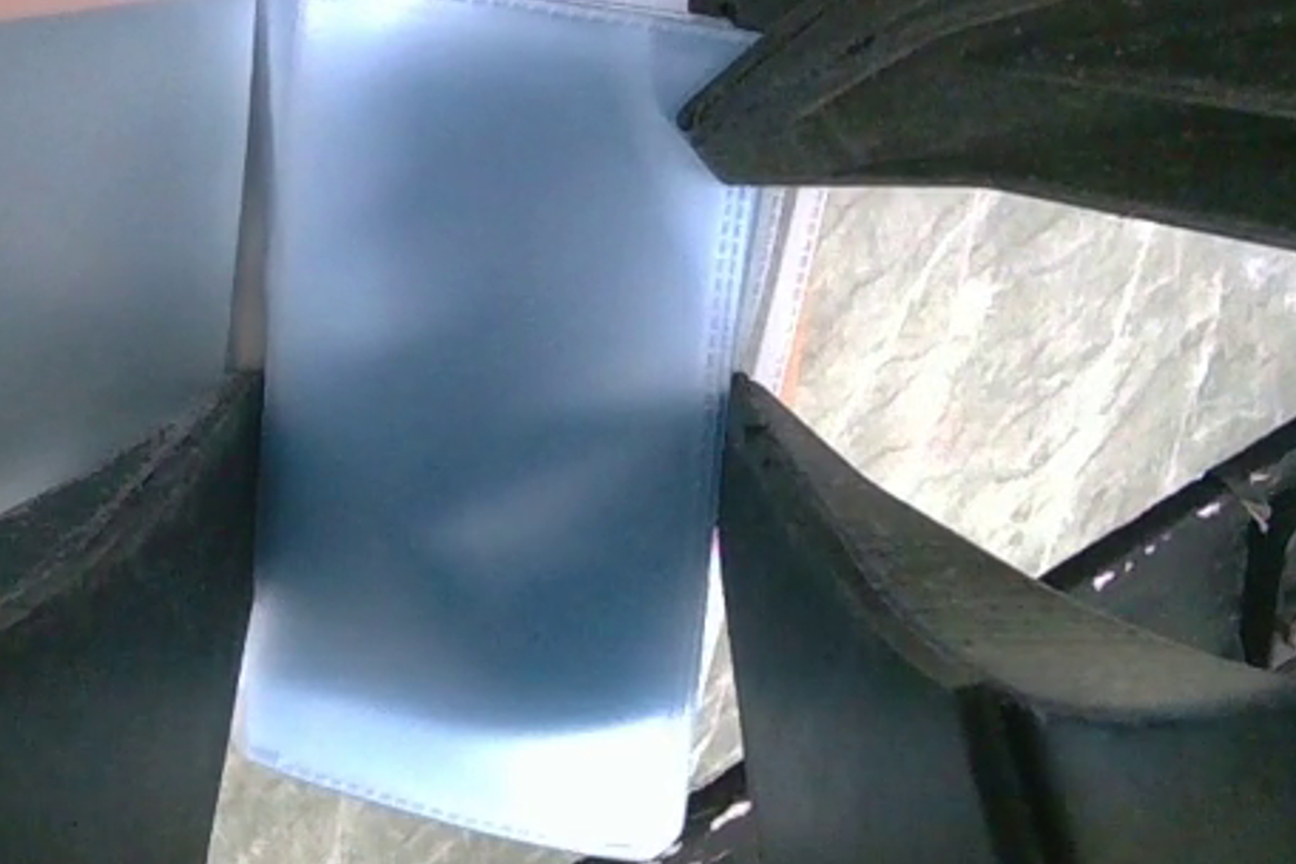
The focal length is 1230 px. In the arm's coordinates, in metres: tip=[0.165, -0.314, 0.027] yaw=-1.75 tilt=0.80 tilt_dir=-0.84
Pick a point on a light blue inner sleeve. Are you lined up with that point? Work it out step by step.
Light blue inner sleeve: at (507, 228)
Going straight down, the gripper lands at: (492, 401)
Gap right in the picture ~ -0.006 m
Gap up in the picture ~ 0.025 m
Picture right, in the arm's axes = (cos(yaw), sin(yaw)) = (cos(-1.75), sin(-1.75)) = (-0.178, -0.984)
Picture up, in the arm's axes = (-sin(yaw), cos(yaw)) = (0.984, -0.178)
Move = gap right * picture right + gap up * picture up = -0.006 * (-0.178, -0.984) + 0.025 * (0.984, -0.178) = (0.026, 0.001) m
Goal = tip + move = (0.165, -0.314) + (0.026, 0.001) = (0.191, -0.313) m
Length of the move = sqrt(0.026**2 + 0.001**2) = 0.026 m
Lined up (within 0.02 m)? 0.026 >= 0.02, so no
